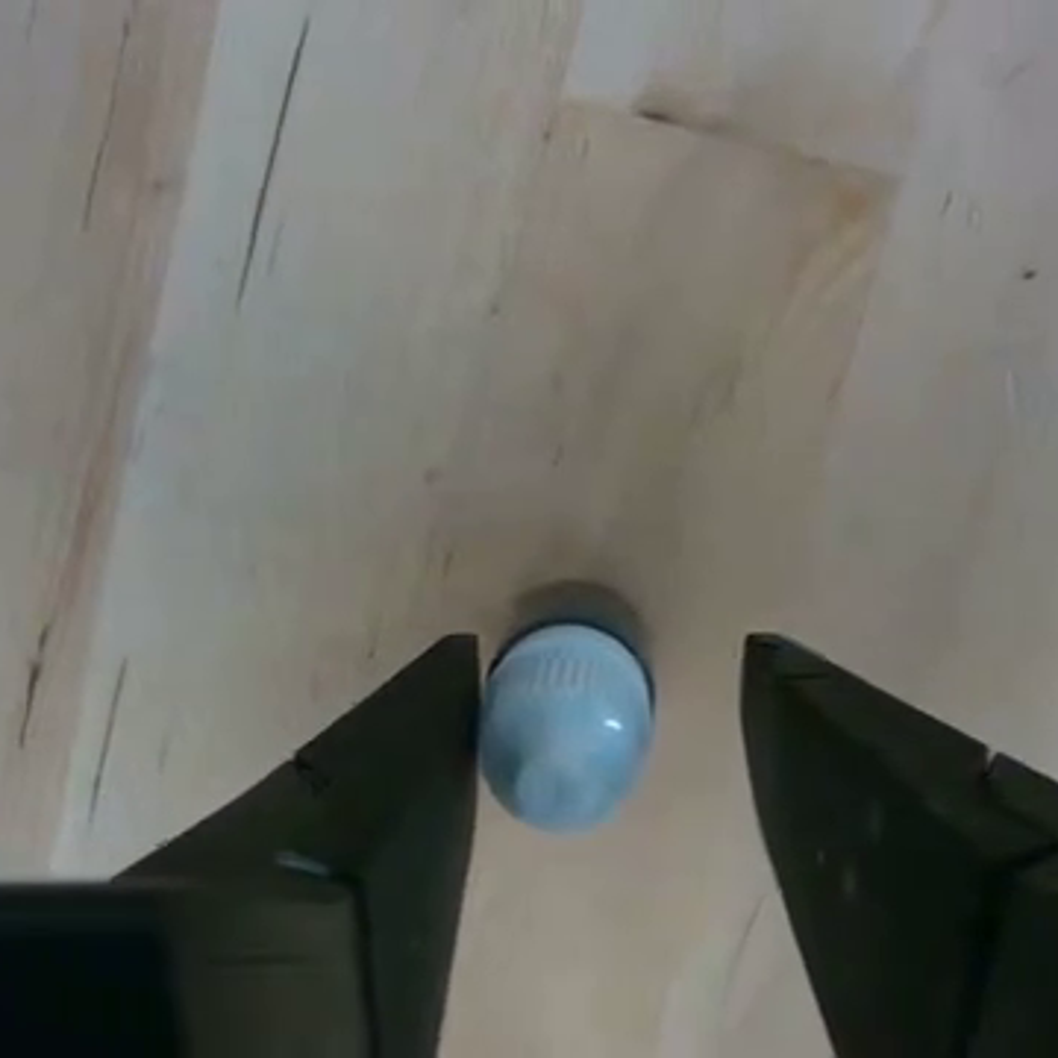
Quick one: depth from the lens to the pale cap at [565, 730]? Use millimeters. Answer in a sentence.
The z-distance from the camera to the pale cap at [565, 730] is 88 millimeters.
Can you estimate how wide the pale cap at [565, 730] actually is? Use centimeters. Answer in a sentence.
A gripper closing on the pale cap at [565, 730] needs an opening of about 1.7 centimeters.
